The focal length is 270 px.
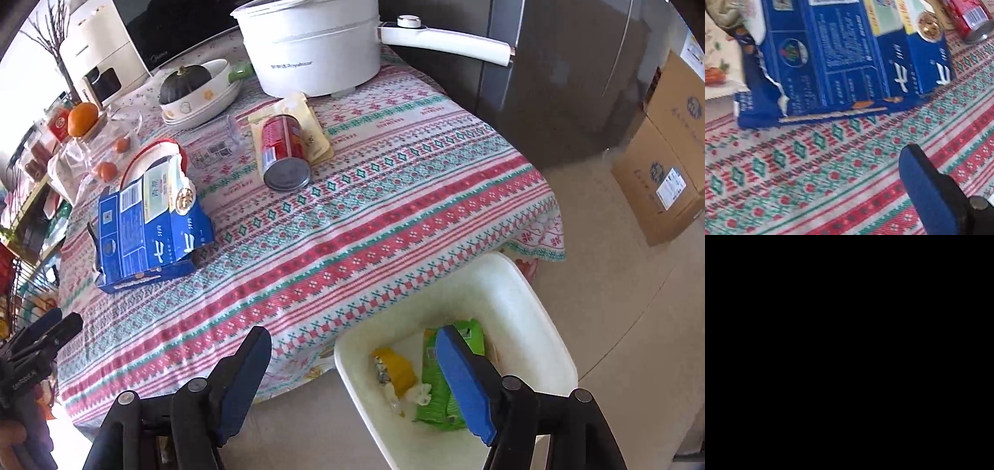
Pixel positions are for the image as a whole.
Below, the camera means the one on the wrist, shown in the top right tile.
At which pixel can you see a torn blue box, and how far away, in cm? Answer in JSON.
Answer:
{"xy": [838, 45], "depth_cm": 21.2}

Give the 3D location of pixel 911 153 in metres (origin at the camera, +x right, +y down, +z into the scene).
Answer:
(0.026, 0.015, 0.110)

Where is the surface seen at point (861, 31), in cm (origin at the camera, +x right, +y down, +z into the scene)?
(1.1, -7.2, 22.0)

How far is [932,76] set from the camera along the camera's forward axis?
24.3 cm

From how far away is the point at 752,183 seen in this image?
189mm

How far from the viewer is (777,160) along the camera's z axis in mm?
203

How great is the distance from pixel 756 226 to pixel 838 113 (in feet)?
0.356

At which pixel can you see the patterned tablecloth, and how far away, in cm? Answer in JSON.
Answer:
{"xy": [812, 194], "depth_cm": 20.1}

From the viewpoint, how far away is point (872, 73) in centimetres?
22.1

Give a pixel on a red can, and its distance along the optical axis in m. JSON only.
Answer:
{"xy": [966, 10], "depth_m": 0.295}

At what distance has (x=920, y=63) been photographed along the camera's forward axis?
0.793ft

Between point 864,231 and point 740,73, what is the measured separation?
5.99 inches

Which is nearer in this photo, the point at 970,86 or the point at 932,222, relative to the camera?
the point at 932,222

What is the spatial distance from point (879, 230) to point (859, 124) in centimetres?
9.3

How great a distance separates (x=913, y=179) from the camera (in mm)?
106

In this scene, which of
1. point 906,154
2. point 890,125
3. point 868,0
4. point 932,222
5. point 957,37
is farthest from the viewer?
point 957,37

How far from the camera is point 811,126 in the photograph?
0.223 meters

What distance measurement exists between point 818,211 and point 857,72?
11.3 cm

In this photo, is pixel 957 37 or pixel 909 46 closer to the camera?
pixel 909 46

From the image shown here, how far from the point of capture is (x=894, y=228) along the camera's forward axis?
207 millimetres
